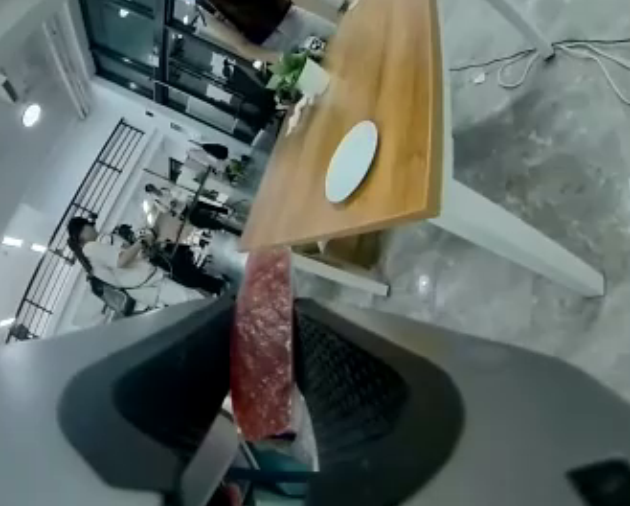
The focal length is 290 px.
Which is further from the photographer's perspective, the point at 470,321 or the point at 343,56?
the point at 470,321

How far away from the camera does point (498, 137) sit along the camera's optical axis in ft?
3.666

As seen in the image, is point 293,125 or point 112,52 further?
point 112,52

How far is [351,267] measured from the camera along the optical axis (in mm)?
1615

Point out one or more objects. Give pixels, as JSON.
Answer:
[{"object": "meat", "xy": [257, 357]}]

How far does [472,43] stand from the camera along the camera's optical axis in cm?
132.3

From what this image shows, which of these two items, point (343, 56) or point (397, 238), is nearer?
point (343, 56)

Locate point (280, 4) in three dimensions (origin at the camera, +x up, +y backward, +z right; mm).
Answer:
(1109, -989, -121)

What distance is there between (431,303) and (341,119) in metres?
0.927

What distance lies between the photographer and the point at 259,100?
3.470m

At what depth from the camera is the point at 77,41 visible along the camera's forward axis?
371.2 centimetres

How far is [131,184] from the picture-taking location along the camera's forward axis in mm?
6191

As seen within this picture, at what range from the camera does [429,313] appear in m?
1.258

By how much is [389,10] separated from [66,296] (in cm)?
814.1

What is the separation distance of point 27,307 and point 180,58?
23.068 ft

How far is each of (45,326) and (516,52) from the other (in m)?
9.164

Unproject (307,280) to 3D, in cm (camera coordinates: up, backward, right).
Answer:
(-17.8, -190.2, -4.7)

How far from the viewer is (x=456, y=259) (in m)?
1.210
